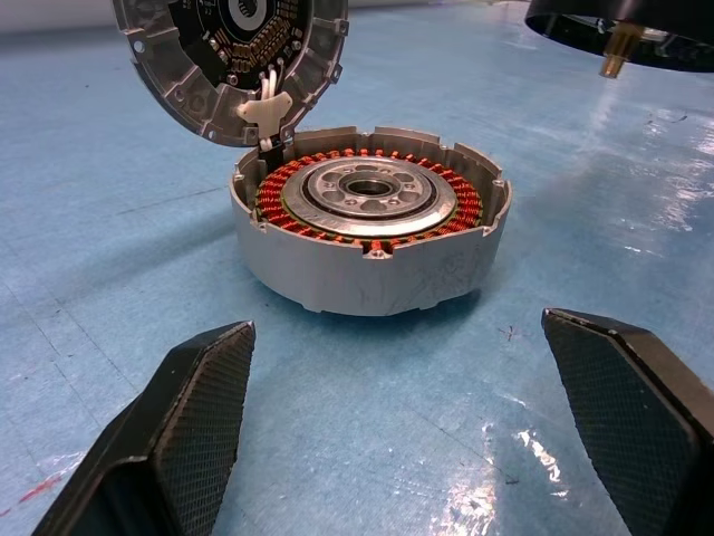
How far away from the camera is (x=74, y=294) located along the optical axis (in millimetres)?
134

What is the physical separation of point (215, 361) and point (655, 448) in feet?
0.245

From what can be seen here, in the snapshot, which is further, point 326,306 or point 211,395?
point 326,306

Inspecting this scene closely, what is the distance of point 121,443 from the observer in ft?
0.202

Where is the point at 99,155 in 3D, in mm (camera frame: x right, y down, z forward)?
(-125, -56, 210)

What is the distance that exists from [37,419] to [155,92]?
0.088 meters

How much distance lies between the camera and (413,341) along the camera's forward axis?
0.128m

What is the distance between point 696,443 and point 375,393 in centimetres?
6.9

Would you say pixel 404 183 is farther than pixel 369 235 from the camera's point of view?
Yes

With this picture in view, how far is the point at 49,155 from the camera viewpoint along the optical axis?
20.7cm

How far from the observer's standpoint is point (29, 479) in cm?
9.1

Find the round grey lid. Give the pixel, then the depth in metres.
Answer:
[230,60], 0.138 metres

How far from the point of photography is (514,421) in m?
0.110

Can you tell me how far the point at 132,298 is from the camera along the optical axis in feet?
0.442

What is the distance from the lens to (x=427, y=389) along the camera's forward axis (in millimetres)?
116

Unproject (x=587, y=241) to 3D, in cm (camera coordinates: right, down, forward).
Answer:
(9.2, -1.2, 17.6)

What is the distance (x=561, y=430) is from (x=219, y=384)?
0.083 m

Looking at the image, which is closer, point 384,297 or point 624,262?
point 384,297
